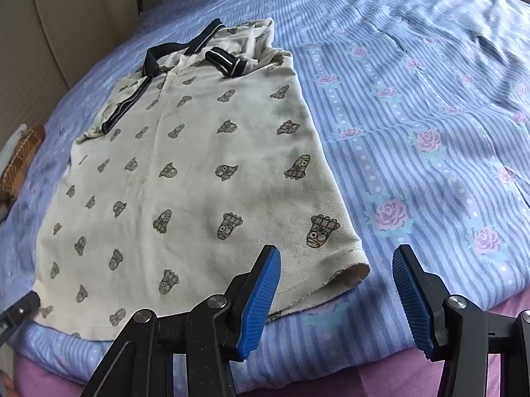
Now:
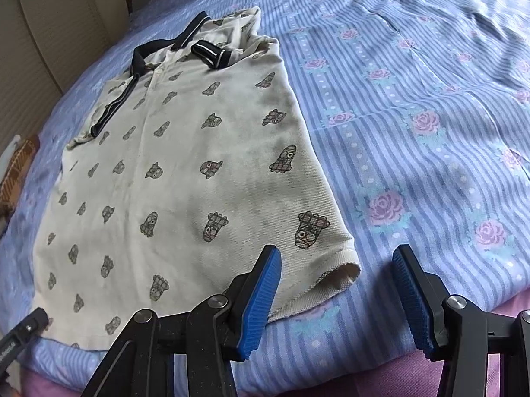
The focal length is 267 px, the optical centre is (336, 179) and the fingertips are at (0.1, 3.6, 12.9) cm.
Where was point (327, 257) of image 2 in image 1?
[338, 257]
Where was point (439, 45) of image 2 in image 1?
[443, 67]
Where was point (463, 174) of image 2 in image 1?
[461, 187]
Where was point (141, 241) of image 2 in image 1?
[154, 237]
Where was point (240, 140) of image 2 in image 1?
[255, 147]
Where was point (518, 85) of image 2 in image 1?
[515, 108]
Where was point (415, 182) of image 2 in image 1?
[417, 192]
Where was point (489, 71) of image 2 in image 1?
[489, 94]
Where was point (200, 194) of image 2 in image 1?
[216, 195]
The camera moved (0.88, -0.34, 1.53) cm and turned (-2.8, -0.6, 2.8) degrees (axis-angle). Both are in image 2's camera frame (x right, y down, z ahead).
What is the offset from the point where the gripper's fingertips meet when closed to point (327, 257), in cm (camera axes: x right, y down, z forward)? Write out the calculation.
Same point in image 1: (338, 257)
Lens distortion: small
Without the rotation = (338, 257) rotated by (2.8, 0.6, -2.8) degrees = (344, 243)
Parallax in x = 344 - 327 = 17 px
Pixels from centre = 344 - 336 = 8 px
Depth = (focal length * move right - pixels from centre * move ahead) / parallax = (267 * 0.88 - 8 * 1.53) / 17 = (234.96 - 12.24) / 17 = 222.72 / 17 = 13.1 cm
Right of the camera: about -0.5 cm
Down from the camera: about 4.0 cm
Offset = (right, down, depth) - fingertips = (-0.5, 4.0, 13.1) - (0.1, 3.6, 12.9) = (-0.6, 0.4, 0.2) cm
Is that point where the fingertips would close? yes
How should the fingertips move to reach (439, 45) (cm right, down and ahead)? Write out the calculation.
Same point in image 1: (443, 67)
Lens distortion: too large to triangulate
Depth by eye: about 25.2 cm
Right of the camera: about 11.3 cm
Down from the camera: about -14.8 cm
Offset = (right, down, depth) - fingertips = (11.3, -14.8, 25.2) - (0.1, 3.6, 12.9) = (11.2, -18.4, 12.3) cm
Is that point where the fingertips would close? no
